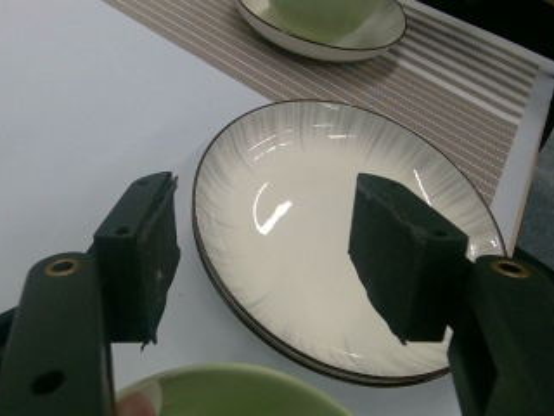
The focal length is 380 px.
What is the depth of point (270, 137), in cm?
25.6
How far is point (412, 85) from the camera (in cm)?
36.3
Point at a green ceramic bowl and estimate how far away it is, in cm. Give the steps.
Location: (208, 389)
Opposite edges: (123, 390), (314, 390)
Apparent size = 314 − 123 = 191 px
Physical size ≈ 5.8 cm
Depth = focal length × physical size / apparent size = 380 × 5.8 / 191 = 11.5 cm
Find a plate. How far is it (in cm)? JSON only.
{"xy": [288, 156], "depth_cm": 26.0}
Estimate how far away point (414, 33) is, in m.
0.421
